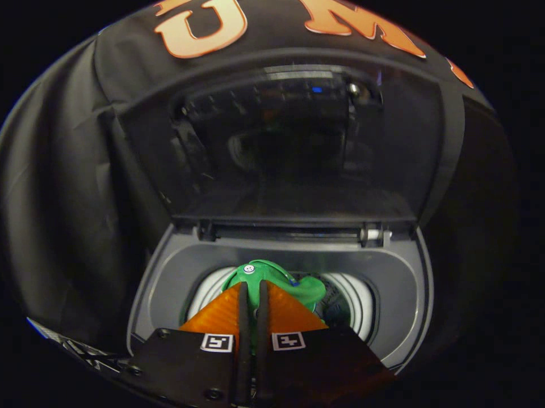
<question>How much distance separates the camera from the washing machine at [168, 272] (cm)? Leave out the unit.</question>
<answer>22.9</answer>
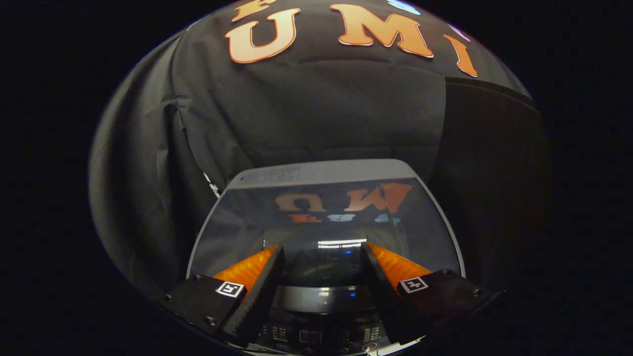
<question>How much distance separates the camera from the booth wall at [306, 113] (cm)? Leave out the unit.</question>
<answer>52.6</answer>
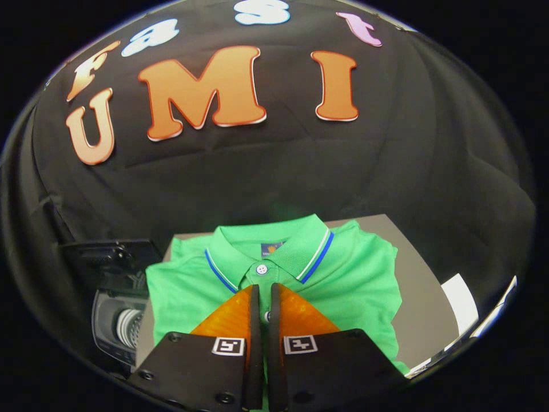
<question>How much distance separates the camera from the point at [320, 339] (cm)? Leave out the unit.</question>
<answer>6.2</answer>
